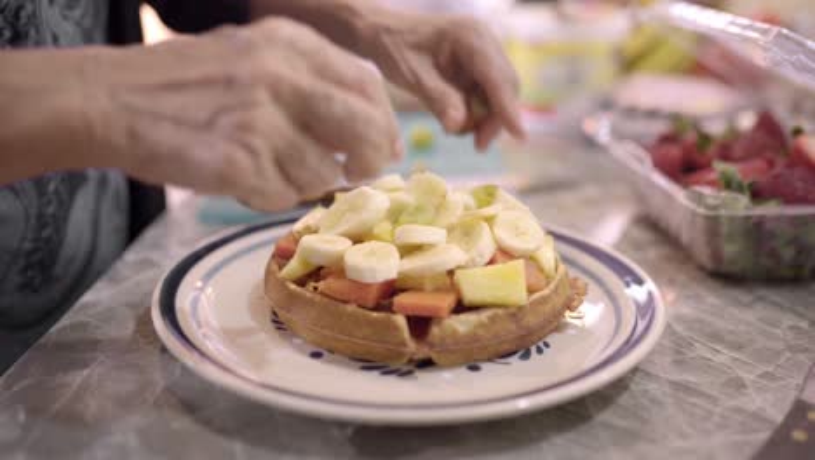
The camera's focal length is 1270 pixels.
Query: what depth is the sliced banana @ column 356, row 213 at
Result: ~27.1 inches
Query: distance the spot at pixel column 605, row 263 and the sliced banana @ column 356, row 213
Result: ~6.4 inches
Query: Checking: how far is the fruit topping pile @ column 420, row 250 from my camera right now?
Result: ~26.2 inches
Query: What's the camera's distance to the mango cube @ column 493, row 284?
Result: ~25.5 inches
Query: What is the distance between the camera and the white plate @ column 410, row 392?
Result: ~24.4 inches
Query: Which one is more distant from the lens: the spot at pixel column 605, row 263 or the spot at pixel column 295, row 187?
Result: The spot at pixel column 605, row 263
